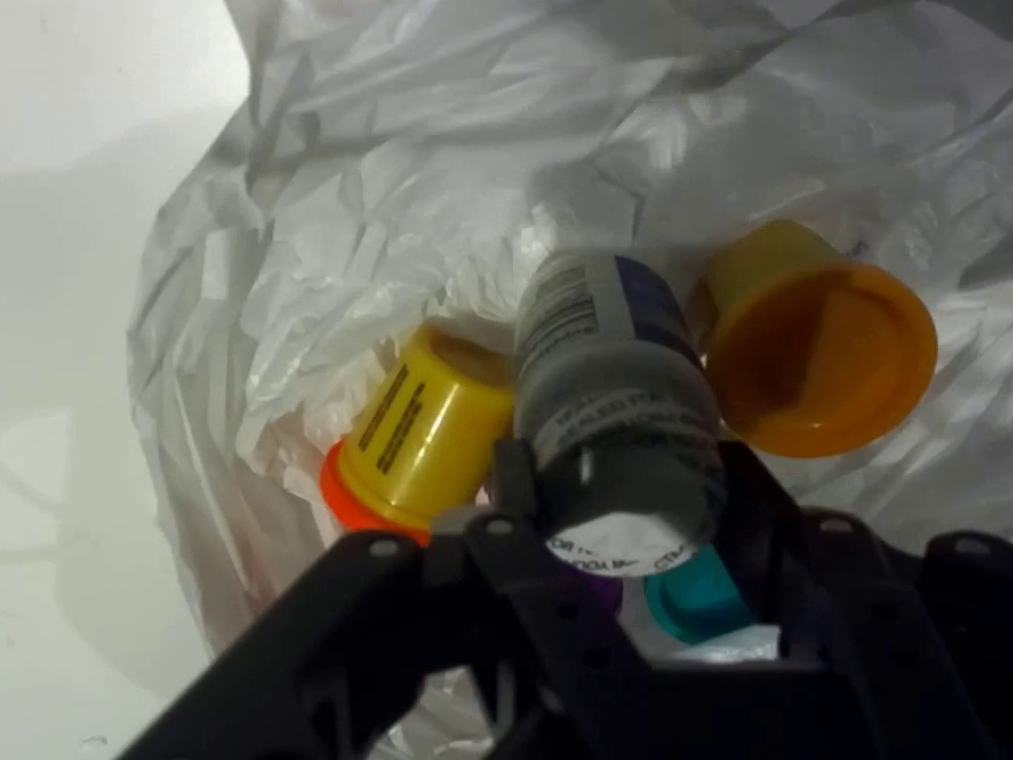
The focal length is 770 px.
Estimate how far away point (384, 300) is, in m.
0.21
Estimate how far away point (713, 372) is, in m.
0.19
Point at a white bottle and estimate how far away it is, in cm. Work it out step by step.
Pixel: (617, 413)
Edge pixels: (526, 439), (706, 384)
Apparent span = √((706 - 526)² + (439 - 384)²) = 188 px
Real span ≈ 4.0 cm
Depth = focal length · real span / apparent span = 770 · 4.0 / 188 = 16.4 cm
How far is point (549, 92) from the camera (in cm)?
17.2
